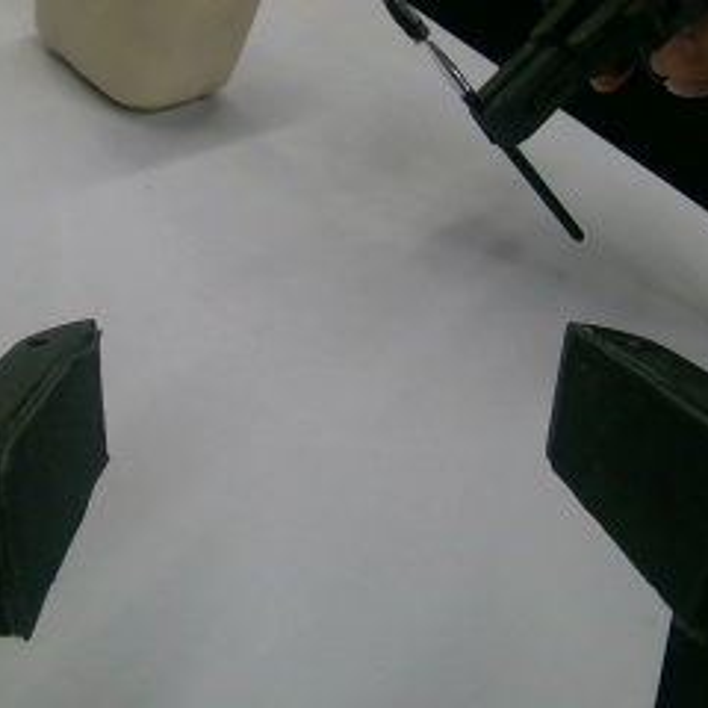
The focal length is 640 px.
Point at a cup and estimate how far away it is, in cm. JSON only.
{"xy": [146, 45], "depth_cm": 27.6}
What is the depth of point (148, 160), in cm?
28.7
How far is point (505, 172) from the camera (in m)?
0.417
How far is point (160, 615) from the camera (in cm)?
16.7
